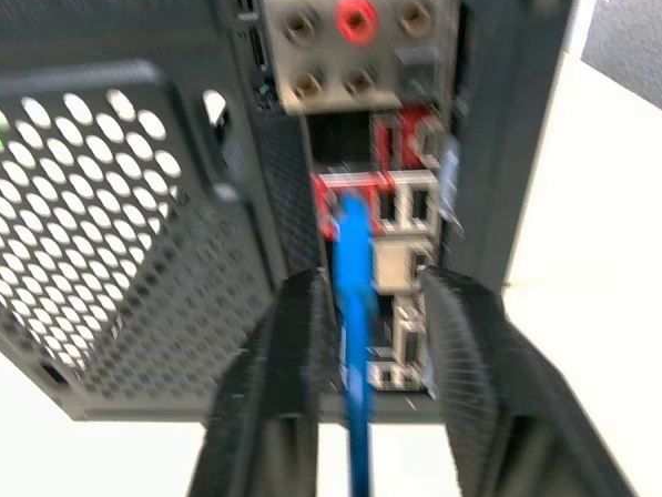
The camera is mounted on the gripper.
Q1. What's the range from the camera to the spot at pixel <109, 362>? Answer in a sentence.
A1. The spot at pixel <109, 362> has a depth from the camera of 17.7 cm.

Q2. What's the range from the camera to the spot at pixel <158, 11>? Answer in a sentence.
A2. The spot at pixel <158, 11> has a depth from the camera of 8.3 cm.

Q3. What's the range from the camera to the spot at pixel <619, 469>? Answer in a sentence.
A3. The spot at pixel <619, 469> has a depth from the camera of 5.7 cm.

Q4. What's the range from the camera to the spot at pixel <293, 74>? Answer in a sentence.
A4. The spot at pixel <293, 74> has a depth from the camera of 10.0 cm.

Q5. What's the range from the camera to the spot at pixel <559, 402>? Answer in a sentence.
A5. The spot at pixel <559, 402> has a depth from the camera of 6.1 cm.

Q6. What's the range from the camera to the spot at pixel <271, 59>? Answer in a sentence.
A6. The spot at pixel <271, 59> has a depth from the camera of 9.9 cm.

